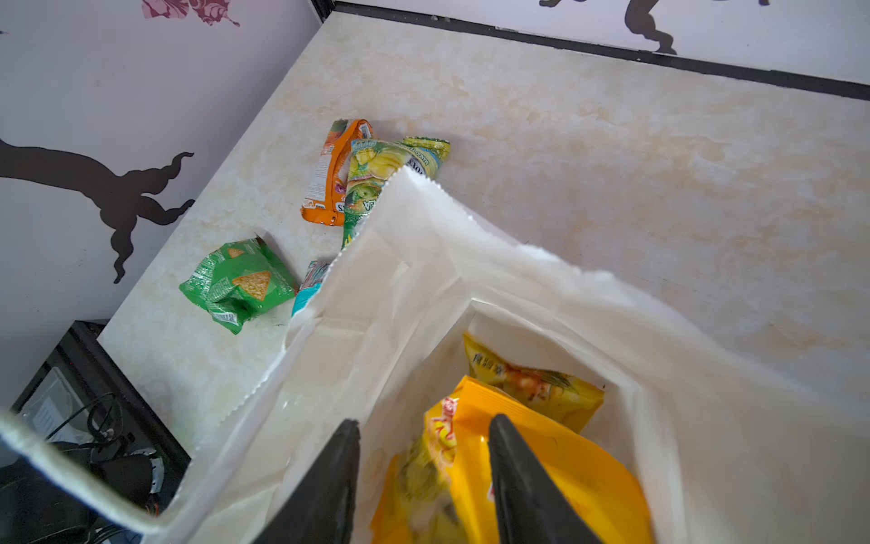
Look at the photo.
(1) Is the orange packet seen at (327, 186) within a 490 millimeters straight-line reach from the fingertips of the gripper?
Solution: yes
(2) Which horizontal way, in image terms, does the green packet seen at (240, 282) need to be moved to align with the gripper?
Solution: right
(3) Take the orange packet seen at (327, 186) as the reference point: in the frame, is the green packet seen at (240, 282) up or down from it?
Solution: down
(4) Would the fingertips go beyond being level with the green packet seen at (240, 282) if the gripper moved 200 millimeters the way it points?
Solution: no
